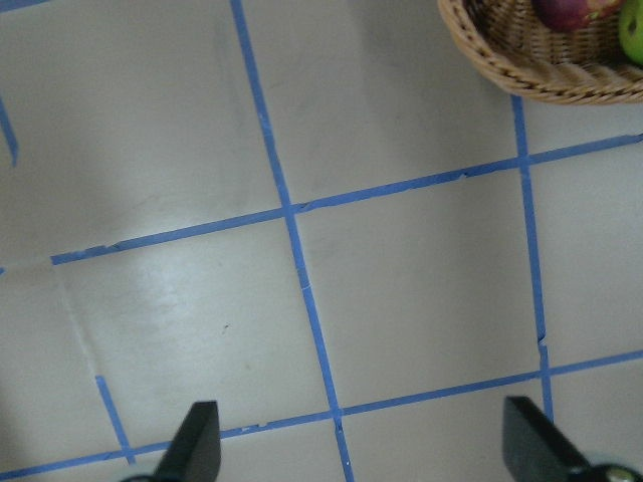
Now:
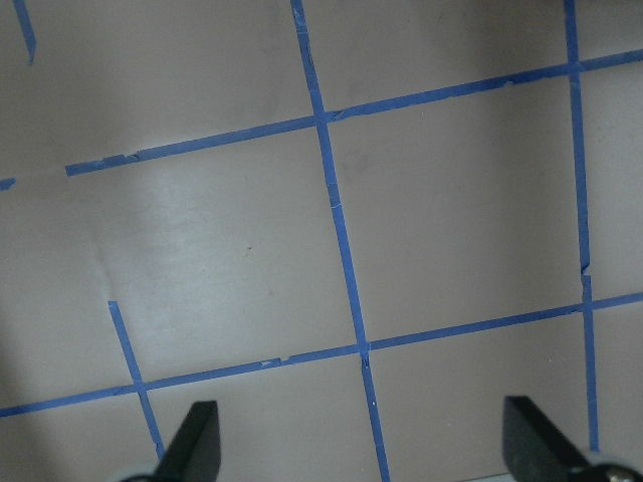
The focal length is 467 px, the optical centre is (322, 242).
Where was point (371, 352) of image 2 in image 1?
[343, 418]
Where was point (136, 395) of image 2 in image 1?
[124, 459]
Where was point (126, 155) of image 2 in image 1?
[107, 245]
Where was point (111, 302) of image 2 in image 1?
[97, 377]
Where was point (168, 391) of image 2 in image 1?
[154, 455]
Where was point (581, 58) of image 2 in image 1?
[530, 153]
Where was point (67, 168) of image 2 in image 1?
[52, 258]
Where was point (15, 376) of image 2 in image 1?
[11, 443]
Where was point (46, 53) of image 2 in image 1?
[30, 157]
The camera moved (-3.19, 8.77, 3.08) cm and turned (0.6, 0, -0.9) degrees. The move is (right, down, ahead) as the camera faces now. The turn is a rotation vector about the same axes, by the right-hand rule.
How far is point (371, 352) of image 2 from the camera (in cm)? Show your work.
Same point in image 1: (343, 418)
Lens distortion: small
Without the rotation = (343, 418) rotated by (-0.6, 0, 0.9) degrees = (340, 424)
Parallax in y = 424 - 352 = 72 px
Pixels from centre = 424 - 242 = 182 px
Depth = (focal length * move down - pixels from centre * move ahead) / parallax = (467 * 8.77 - 182 * 3.08) / 72 = (4095.59 - 560.56) / 72 = 3535.03 / 72 = 49.1 cm
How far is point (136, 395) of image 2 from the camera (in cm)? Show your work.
Same point in image 1: (124, 459)
Lens distortion: small
Without the rotation = (124, 459) rotated by (-0.6, 0, 0.9) degrees = (120, 462)
Parallax in y = 462 - 395 = 67 px
Pixels from centre = 462 - 242 = 220 px
Depth = (focal length * move down - pixels from centre * move ahead) / parallax = (467 * 8.77 - 220 * 3.08) / 67 = (4095.59 - 677.6) / 67 = 3417.99 / 67 = 51.0 cm
